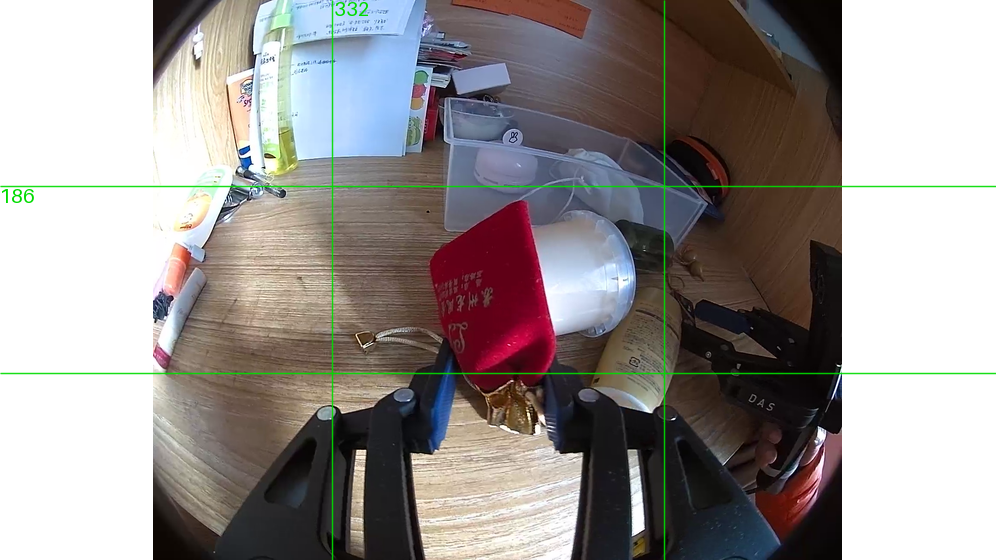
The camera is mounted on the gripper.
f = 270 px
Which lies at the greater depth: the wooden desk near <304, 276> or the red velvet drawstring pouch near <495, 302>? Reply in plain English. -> Of the wooden desk near <304, 276> and the red velvet drawstring pouch near <495, 302>, the one with the larger depth is the wooden desk.
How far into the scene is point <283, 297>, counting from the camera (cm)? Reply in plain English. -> Point <283, 297> appears at a camera distance of 12.1 cm.
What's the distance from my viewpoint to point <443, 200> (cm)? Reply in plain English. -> The camera's distance to point <443, 200> comes out to 21.4 cm.
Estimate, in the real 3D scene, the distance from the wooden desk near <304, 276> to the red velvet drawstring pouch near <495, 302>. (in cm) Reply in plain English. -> The straight-line distance between the wooden desk near <304, 276> and the red velvet drawstring pouch near <495, 302> is 13.0 cm.
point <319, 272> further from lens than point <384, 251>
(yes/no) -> No.
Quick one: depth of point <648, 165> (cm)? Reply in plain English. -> Point <648, 165> has a depth from the camera of 27.2 cm.
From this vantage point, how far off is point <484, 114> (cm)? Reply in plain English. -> The camera is separated from point <484, 114> by 26.7 cm.
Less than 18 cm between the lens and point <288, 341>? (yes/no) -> Yes.
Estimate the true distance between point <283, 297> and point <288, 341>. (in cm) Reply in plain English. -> Point <288, 341> lies at a distance from point <283, 297> of about 3.2 cm.
